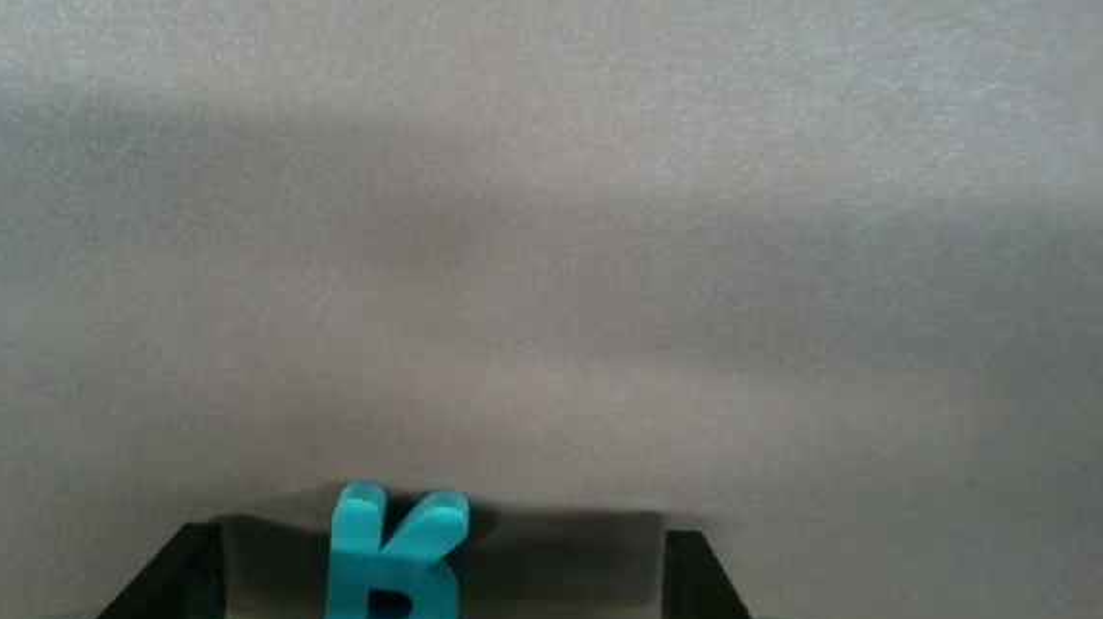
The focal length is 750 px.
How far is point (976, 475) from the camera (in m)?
0.150
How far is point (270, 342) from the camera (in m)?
0.140
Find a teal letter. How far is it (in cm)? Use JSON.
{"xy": [394, 592], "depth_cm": 14.8}
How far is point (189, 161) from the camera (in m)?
0.133
